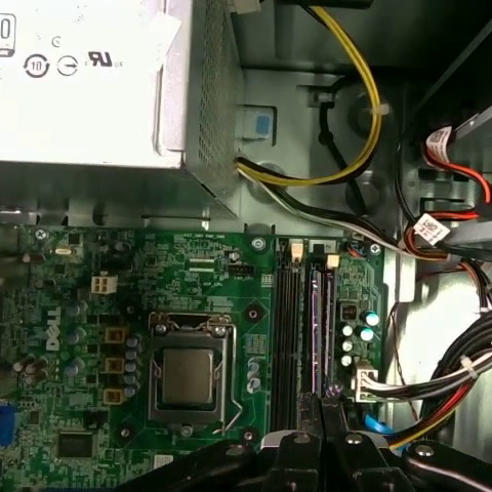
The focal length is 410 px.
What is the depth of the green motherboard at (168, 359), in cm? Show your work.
Real size ≈ 23.1 cm
Endpoints: (2, 359), (380, 359)
Apparent size = 380 − 2 = 378 px
Depth = focal length × real size ÷ apparent size = 410 × 23.1 ÷ 378 = 25.1 cm
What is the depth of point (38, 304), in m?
0.25
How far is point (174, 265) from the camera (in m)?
0.25
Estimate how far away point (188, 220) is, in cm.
25.4
